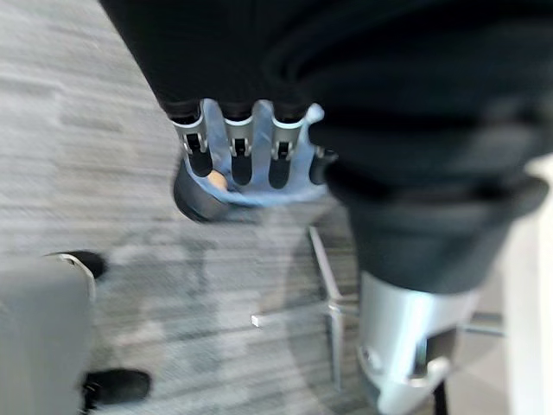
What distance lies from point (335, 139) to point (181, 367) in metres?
0.644

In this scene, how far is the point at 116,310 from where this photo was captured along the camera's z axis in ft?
1.744

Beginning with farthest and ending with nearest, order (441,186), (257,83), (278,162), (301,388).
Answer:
(301,388), (278,162), (257,83), (441,186)

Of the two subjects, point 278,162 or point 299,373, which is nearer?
point 278,162

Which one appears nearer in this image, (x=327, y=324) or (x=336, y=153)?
(x=336, y=153)

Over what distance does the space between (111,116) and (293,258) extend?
530mm

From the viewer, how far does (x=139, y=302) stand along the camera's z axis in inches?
21.73

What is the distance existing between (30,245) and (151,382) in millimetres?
345

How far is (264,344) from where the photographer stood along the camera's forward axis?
65.5 cm

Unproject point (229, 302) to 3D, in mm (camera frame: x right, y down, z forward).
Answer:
(-126, 185, 633)

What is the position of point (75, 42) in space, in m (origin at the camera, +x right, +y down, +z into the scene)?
(-0.440, -0.383, 0.566)

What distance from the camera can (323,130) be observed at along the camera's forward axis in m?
0.064

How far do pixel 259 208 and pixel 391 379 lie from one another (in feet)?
2.105

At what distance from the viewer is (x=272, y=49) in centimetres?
6.2

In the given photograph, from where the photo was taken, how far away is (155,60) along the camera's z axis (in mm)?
76

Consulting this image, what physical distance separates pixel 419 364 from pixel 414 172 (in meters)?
0.049

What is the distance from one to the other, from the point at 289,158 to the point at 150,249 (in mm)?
508

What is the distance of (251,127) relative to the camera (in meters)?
0.157

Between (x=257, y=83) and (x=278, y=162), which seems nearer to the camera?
(x=257, y=83)

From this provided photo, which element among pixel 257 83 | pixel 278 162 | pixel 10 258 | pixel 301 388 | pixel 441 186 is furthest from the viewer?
pixel 301 388

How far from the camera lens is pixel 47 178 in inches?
20.21

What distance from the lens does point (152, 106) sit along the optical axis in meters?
0.615

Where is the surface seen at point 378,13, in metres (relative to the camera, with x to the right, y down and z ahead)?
(0.016, -0.035, 0.045)
